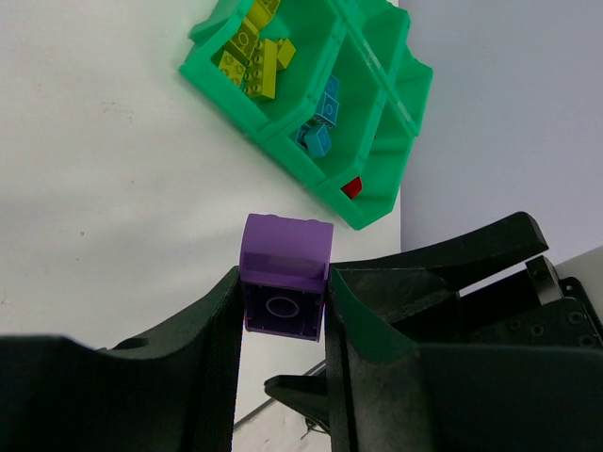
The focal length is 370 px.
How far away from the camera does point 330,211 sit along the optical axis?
585mm

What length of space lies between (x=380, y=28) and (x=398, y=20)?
0.097 feet

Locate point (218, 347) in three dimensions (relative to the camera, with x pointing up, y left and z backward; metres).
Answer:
(-0.029, 0.020, -0.089)

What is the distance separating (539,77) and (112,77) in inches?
24.78

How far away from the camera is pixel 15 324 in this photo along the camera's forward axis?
0.940 ft

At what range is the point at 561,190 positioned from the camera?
0.612 m

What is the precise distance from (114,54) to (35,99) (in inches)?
3.10

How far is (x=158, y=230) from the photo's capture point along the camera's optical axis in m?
0.370

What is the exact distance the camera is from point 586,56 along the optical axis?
0.552 metres

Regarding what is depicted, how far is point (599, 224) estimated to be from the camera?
0.589 metres

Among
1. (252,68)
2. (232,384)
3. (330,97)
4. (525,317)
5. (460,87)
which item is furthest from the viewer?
(460,87)

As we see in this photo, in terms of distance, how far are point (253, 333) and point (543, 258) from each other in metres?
0.382

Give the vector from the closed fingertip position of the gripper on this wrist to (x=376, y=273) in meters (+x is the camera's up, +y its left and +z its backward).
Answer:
(-0.004, -0.042, -0.026)

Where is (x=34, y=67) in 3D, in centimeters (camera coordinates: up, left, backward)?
(12.4, 20.5, -28.1)

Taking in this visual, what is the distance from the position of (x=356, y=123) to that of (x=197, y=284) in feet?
0.986

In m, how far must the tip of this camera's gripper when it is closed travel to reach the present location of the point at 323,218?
0.428

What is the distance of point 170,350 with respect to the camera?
6.6 centimetres

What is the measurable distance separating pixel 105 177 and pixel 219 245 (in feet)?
0.474

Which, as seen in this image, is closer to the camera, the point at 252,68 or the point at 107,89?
the point at 107,89

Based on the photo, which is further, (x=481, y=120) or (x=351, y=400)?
(x=481, y=120)

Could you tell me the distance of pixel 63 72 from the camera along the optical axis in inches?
11.61

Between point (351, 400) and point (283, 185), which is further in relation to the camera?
point (283, 185)

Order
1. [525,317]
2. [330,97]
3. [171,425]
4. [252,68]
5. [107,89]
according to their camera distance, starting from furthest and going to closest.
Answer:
[330,97] > [252,68] > [107,89] > [525,317] > [171,425]

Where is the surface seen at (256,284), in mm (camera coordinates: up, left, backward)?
(-20, 15, -130)

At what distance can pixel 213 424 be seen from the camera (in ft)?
0.282

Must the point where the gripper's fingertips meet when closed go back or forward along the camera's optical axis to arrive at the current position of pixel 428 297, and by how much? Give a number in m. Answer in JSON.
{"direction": "forward", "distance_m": 0.037}

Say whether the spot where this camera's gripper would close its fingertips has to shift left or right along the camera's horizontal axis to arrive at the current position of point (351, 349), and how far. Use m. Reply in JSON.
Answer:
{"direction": "right", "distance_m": 0.017}
